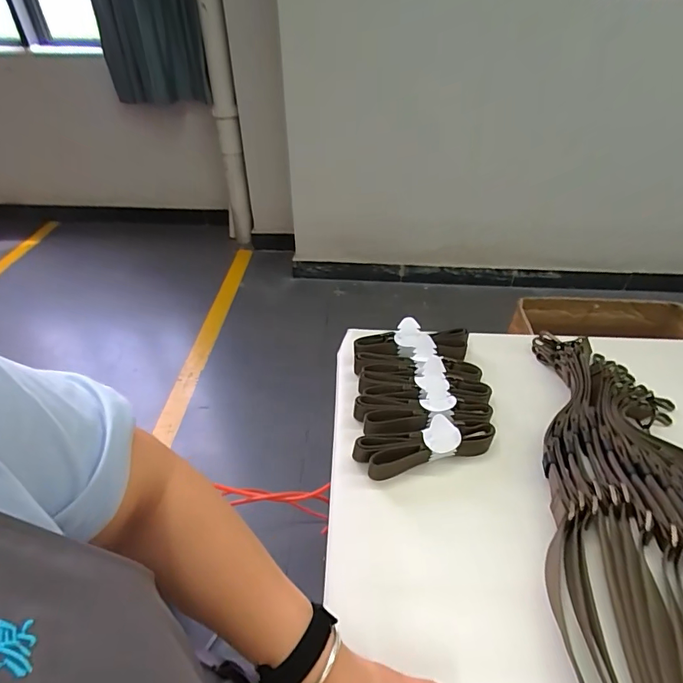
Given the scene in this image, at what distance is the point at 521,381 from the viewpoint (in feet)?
2.297

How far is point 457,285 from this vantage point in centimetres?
243.4

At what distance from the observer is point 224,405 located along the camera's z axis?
1884 millimetres

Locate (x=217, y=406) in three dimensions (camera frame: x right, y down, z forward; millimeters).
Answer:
(-542, 282, 1888)

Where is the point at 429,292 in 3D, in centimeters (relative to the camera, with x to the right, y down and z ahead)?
(50.7, -28.3, 248.9)

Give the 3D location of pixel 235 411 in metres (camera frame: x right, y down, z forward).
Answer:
(-0.458, 0.305, 1.873)

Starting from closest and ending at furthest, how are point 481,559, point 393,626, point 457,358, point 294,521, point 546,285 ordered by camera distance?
point 393,626 < point 481,559 < point 457,358 < point 294,521 < point 546,285

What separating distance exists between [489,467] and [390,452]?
5.64 inches

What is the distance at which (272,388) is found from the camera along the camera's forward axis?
1993 millimetres

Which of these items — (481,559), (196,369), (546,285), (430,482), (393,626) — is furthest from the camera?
(546,285)

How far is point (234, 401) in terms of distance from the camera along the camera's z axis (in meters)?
1.920

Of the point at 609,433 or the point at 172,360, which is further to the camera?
the point at 172,360

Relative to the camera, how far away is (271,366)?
2090 mm

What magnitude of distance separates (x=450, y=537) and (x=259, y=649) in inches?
10.47

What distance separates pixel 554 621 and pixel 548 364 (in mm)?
398

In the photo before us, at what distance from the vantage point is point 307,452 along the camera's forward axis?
1759mm

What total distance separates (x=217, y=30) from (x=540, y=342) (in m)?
2.438

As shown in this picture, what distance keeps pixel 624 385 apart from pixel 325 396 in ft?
4.471

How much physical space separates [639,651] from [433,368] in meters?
0.380

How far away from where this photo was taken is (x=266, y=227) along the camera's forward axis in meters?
2.494

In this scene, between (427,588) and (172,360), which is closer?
(427,588)

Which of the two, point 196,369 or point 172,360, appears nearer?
point 196,369

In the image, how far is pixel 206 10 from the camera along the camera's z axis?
7.342 ft
